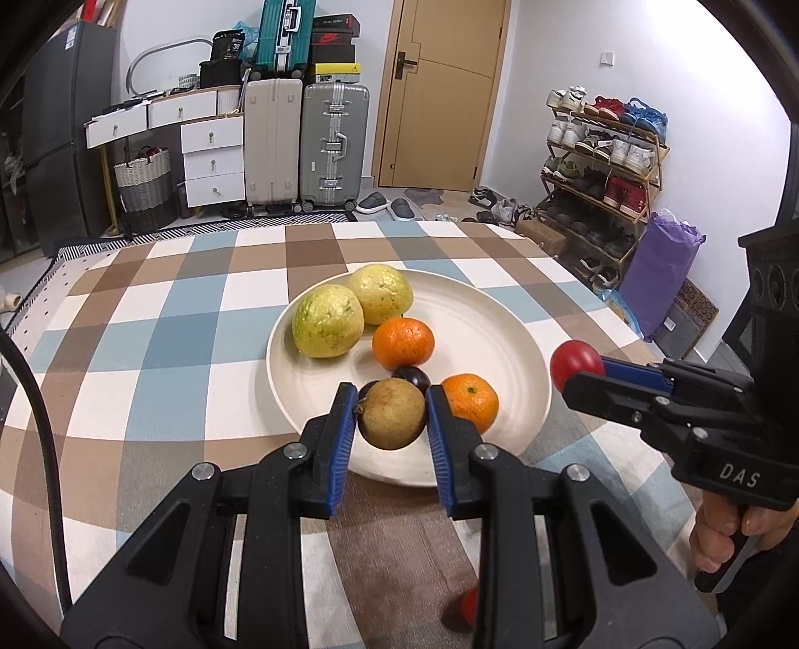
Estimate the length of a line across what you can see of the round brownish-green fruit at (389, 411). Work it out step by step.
Physical size ≈ 2.9 cm
Endpoints: (386, 451), (393, 376)
Size in pixels = √((393 - 386)² + (451 - 376)²) = 75 px
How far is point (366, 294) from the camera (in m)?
0.223
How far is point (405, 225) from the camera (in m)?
0.439
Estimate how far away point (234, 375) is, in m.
0.196
